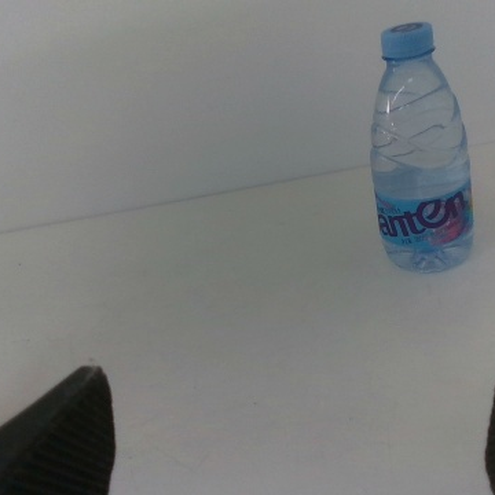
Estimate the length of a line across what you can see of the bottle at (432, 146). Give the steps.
Actual size ≈ 6.0 cm
Edge pixels: (371, 150), (466, 144)
Size in pixels = √((466 - 371)² + (150 - 144)²) = 95 px
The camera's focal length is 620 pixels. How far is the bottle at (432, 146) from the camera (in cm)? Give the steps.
Distance = focal length × actual size / size in pixels = 620 × 6.0 / 95 = 39.2 cm
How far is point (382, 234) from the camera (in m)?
0.445
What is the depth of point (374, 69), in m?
0.581
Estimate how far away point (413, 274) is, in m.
0.445
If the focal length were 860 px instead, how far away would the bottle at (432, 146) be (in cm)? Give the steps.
Distance = focal length × actual size / size in pixels = 860 × 6.0 / 95 = 54.3 cm
